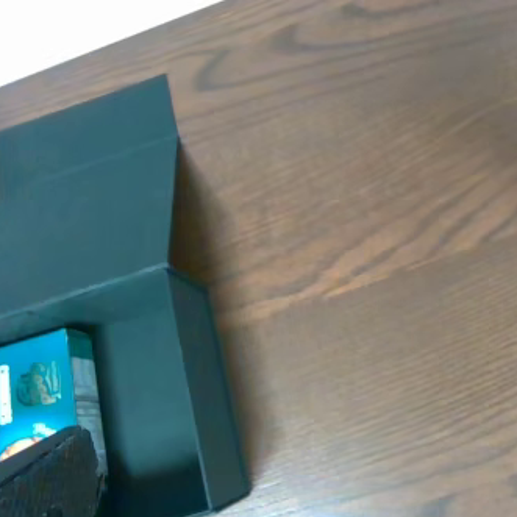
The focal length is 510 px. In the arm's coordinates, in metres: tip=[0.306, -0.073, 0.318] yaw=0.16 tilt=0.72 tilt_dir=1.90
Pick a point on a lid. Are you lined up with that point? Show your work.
Lid: pixel (77, 231)
Spot straight below the gripper: (396, 434)
Error right in the picture ≈ -0.265 m
Error up in the picture ≈ 0.164 m
Picture right, in the arm's axes = (cos(yaw), sin(yaw)) = (cos(0.16), sin(0.16)) = (0.987, 0.159)
Picture up, in the arm's axes = (-sin(yaw), cos(yaw)) = (-0.159, 0.987)
Move = error right * picture right + error up * picture up = -0.265 * (0.987, 0.159) + 0.164 * (-0.159, 0.987) = (-0.288, 0.120) m
Target = tip + move = (0.306, -0.073) + (-0.288, 0.120) = (0.018, 0.047) m
Length of the move = sqrt((-0.288)^2 + 0.120^2) = 0.312 m
Lined up (within 0.02 m)? 0.312 >= 0.02, so no
